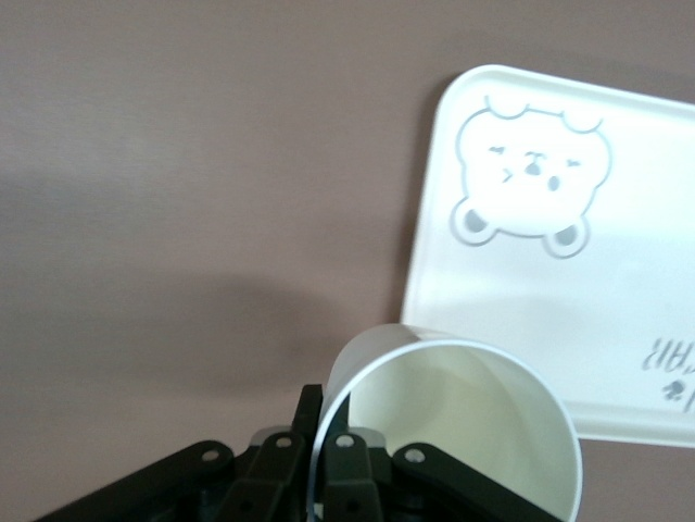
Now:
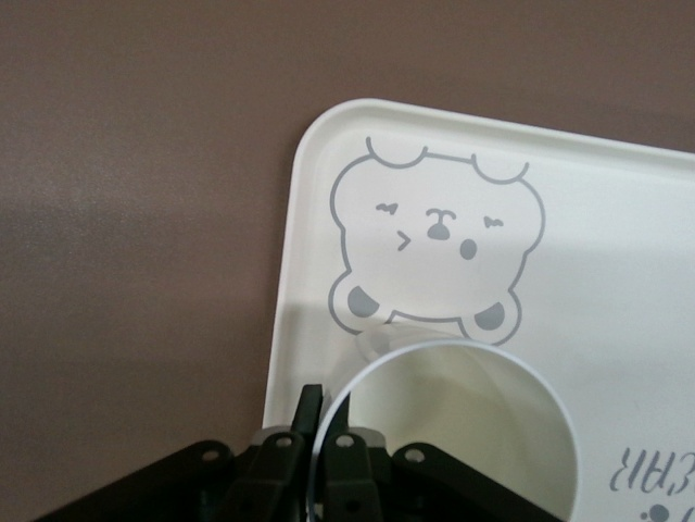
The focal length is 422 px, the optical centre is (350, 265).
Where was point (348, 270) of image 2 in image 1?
[466, 196]
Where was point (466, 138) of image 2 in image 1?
[558, 97]
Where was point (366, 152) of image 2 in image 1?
[484, 107]
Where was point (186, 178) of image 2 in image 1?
[349, 123]
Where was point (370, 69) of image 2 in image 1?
[489, 40]
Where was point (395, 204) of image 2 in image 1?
[503, 147]
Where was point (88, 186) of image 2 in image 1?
[277, 127]
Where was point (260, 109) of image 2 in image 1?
[406, 70]
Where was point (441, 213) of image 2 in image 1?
[536, 155]
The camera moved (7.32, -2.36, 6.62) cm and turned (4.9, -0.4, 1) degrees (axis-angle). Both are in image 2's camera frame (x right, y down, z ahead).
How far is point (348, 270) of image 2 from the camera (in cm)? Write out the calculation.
Match in image 1: (466, 196)
Lens distortion: small
Without the rotation = (466, 196) rotated by (-4.9, 0.4, -1) degrees = (467, 231)
Disparity in x = 467 - 348 = 119 px
Pixels from centre = 467 - 350 = 117 px
Depth = (focal length * move right - pixels from centre * move ahead) / disparity = (422 * 7.32 - 117 * 6.62) / 119 = (3089.04 - 774.54) / 119 = 2314.5 / 119 = 19.4 cm
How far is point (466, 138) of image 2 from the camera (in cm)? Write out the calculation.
Match in image 1: (558, 97)
Lens distortion: small
Without the rotation = (558, 97) rotated by (-4.9, 0.4, -1) degrees = (553, 134)
Disparity in x = 553 - 466 = 87 px
Pixels from centre = 553 - 350 = 203 px
Depth = (focal length * move right - pixels from centre * move ahead) / disparity = (422 * 7.32 - 203 * 6.62) / 87 = (3089.04 - 1343.86) / 87 = 1745.18 / 87 = 20.1 cm
